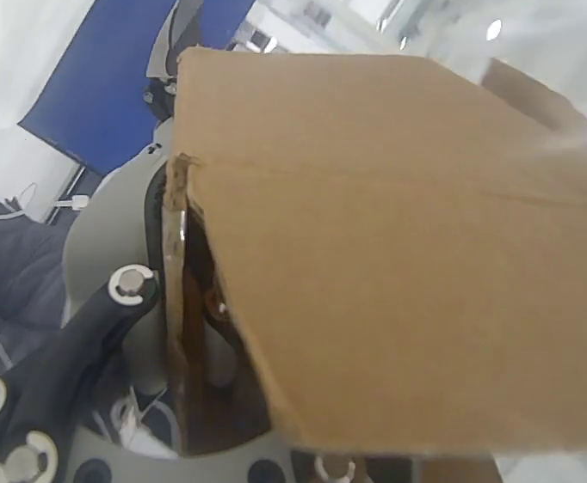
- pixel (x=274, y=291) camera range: 7.5 centimeters.
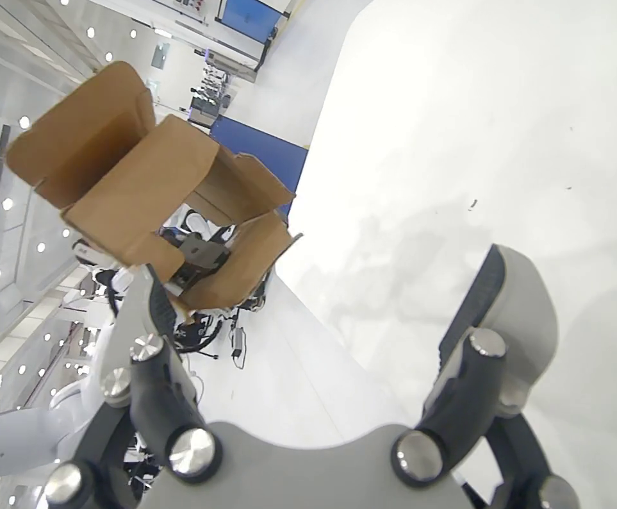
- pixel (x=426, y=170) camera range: 34.9 centimeters.
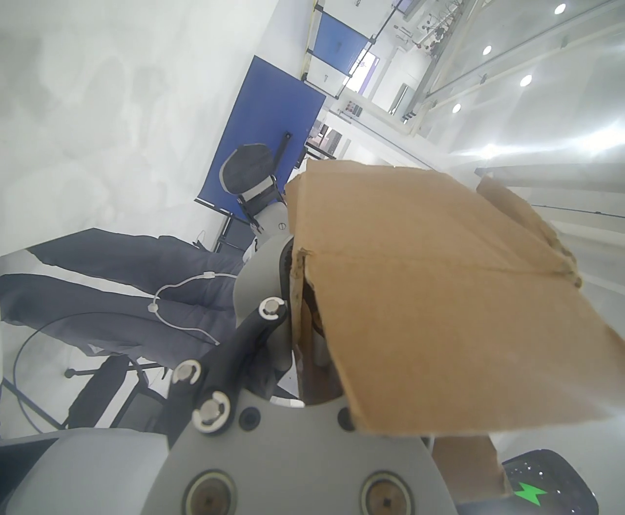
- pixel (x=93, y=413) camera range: 103.6 centimeters.
